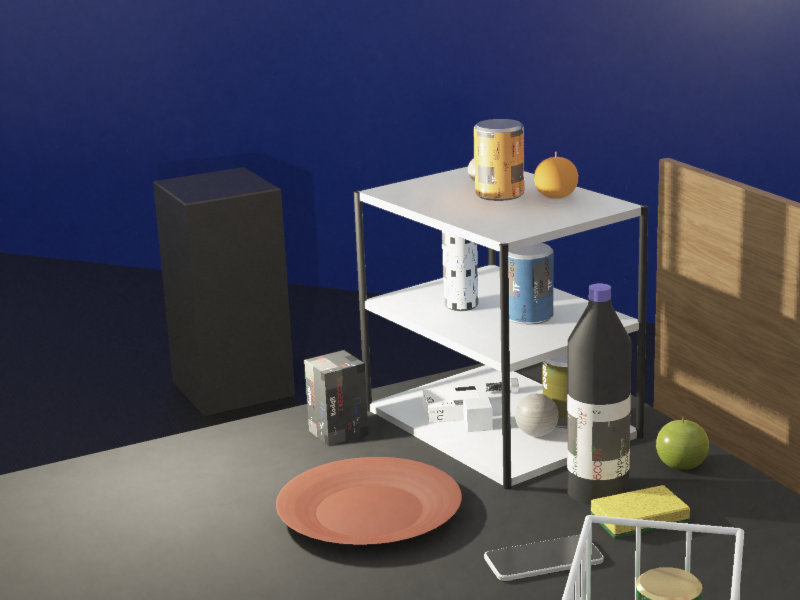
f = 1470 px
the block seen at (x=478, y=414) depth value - 2.3 m
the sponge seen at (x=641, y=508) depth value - 2.0 m
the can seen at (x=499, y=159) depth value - 2.2 m
